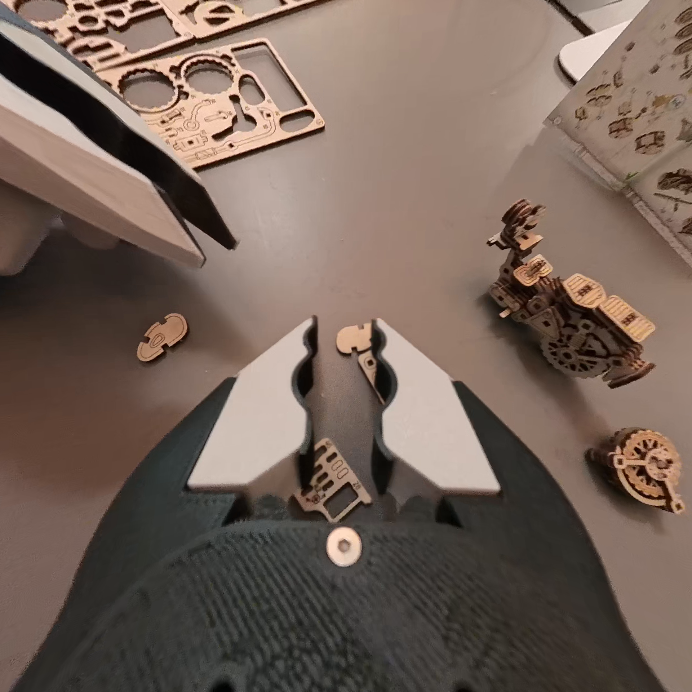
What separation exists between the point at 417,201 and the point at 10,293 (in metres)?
0.240

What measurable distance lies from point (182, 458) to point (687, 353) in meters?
0.301

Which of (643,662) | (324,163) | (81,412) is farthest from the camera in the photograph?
(324,163)

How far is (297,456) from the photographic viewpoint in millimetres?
69

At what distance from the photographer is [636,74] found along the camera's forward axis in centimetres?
19.6

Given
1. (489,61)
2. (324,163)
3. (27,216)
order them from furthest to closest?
(489,61) > (324,163) > (27,216)

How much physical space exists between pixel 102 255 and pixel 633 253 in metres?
0.356

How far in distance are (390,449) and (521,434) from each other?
5.18 inches

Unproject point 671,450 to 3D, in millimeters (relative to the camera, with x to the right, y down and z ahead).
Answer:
(174, 56, 155)

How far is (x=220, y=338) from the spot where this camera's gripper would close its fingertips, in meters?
0.069

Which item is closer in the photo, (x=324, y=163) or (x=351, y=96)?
(x=324, y=163)

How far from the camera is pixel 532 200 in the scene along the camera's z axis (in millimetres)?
219

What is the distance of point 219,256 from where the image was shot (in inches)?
6.71

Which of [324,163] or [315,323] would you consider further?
[324,163]

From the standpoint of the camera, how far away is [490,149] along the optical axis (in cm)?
22.9

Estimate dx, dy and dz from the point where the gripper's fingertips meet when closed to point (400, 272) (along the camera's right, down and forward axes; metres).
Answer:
(0.035, -0.033, 0.032)

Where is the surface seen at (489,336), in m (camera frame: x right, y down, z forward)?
(0.089, -0.006, 0.181)

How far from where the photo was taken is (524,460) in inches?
2.71

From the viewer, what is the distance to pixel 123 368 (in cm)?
14.6

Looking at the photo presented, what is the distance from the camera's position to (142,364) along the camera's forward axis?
14.7 centimetres

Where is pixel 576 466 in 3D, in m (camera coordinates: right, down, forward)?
(0.130, 0.068, 0.163)

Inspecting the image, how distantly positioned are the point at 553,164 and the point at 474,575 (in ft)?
0.983

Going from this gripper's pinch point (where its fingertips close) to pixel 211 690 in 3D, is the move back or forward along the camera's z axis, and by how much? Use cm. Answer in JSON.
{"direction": "back", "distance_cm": 11.6}

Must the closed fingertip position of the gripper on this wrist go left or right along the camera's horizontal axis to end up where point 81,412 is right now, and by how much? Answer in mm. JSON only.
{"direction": "left", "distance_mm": 125}

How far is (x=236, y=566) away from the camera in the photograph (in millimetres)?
47

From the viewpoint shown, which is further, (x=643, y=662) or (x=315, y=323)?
(x=315, y=323)
